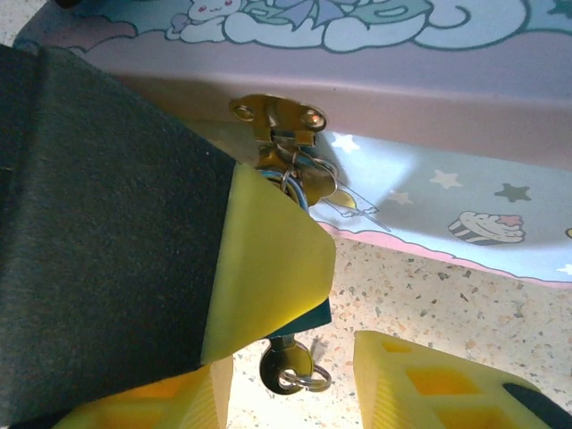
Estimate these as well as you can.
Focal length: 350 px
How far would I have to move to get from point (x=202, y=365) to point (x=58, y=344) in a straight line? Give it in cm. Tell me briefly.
Around 2.3 cm.
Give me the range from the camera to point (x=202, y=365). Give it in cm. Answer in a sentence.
It's about 6.1 cm away.
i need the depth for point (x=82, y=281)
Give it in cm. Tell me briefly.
Roughly 5.2 cm.
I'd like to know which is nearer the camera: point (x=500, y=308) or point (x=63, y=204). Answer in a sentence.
Point (x=63, y=204) is in front.
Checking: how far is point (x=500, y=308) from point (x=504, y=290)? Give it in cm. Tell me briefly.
Looks like 0.8 cm.
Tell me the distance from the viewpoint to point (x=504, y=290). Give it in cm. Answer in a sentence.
That's 14.4 cm.
